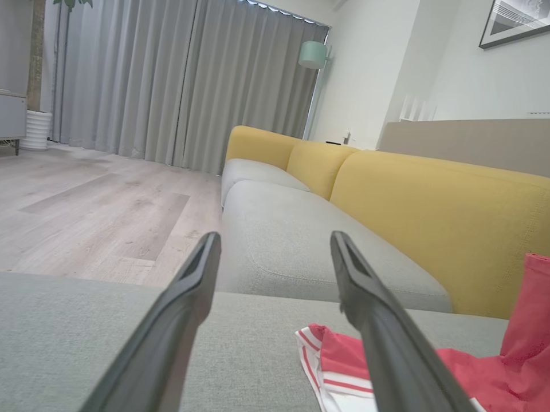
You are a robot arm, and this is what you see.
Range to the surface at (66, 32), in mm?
2942 millimeters
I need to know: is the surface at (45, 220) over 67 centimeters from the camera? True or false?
true
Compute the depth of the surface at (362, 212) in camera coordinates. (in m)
1.310 meters
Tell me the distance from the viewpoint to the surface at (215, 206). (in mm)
2144 millimeters
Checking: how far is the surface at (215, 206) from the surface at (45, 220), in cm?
106.9 centimeters
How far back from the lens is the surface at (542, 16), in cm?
121.3 centimeters
